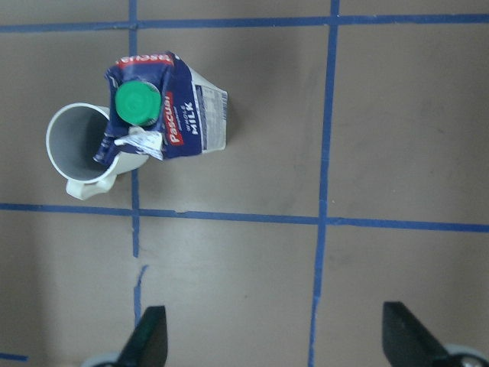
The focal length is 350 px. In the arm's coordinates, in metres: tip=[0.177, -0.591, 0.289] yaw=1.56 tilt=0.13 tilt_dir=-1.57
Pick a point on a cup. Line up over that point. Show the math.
Cup: at (75, 131)
Spot straight below the gripper: (286, 207)
Gap right in the image ≈ -0.237 m
Gap up in the image ≈ 0.096 m
Image right, in the arm's axes = (cos(yaw), sin(yaw)) = (cos(1.56), sin(1.56)) = (0.011, 1.000)
Image up, in the arm's axes = (-sin(yaw), cos(yaw)) = (-1.000, 0.011)
Move = gap right * image right + gap up * image up = -0.237 * (0.011, 1.000) + 0.096 * (-1.000, 0.011) = (-0.099, -0.236) m
Goal = tip + move = (0.177, -0.591) + (-0.099, -0.236) = (0.078, -0.827) m
Length of the move = sqrt((-0.099)^2 + (-0.236)^2) = 0.256 m
Lined up before moving (within 0.02 m)? 0.256 >= 0.02, so no
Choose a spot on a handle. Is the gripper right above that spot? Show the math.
Handle: at (80, 190)
Spot straight below the gripper: (286, 207)
Gap right in the image ≈ -0.220 m
Gap up in the image ≈ 0.033 m
Image right, in the arm's axes = (cos(yaw), sin(yaw)) = (cos(1.56), sin(1.56)) = (0.011, 1.000)
Image up, in the arm's axes = (-sin(yaw), cos(yaw)) = (-1.000, 0.011)
Move = gap right * image right + gap up * image up = -0.220 * (0.011, 1.000) + 0.033 * (-1.000, 0.011) = (-0.035, -0.220) m
Goal = tip + move = (0.177, -0.591) + (-0.035, -0.220) = (0.142, -0.811) m
Length of the move = sqrt((-0.035)^2 + (-0.220)^2) = 0.223 m
Lined up (within 0.02 m)? 0.223 >= 0.02, so no
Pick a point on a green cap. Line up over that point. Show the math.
Green cap: at (138, 99)
Spot straight below the gripper: (286, 207)
Gap right in the image ≈ -0.101 m
Gap up in the image ≈ 0.111 m
Image right, in the arm's axes = (cos(yaw), sin(yaw)) = (cos(1.56), sin(1.56)) = (0.011, 1.000)
Image up, in the arm's axes = (-sin(yaw), cos(yaw)) = (-1.000, 0.011)
Move = gap right * image right + gap up * image up = -0.101 * (0.011, 1.000) + 0.111 * (-1.000, 0.011) = (-0.112, -0.100) m
Goal = tip + move = (0.177, -0.591) + (-0.112, -0.100) = (0.065, -0.691) m
Length of the move = sqrt((-0.112)^2 + (-0.100)^2) = 0.150 m
Lined up before moving (within 0.02 m)? 0.150 >= 0.02, so no
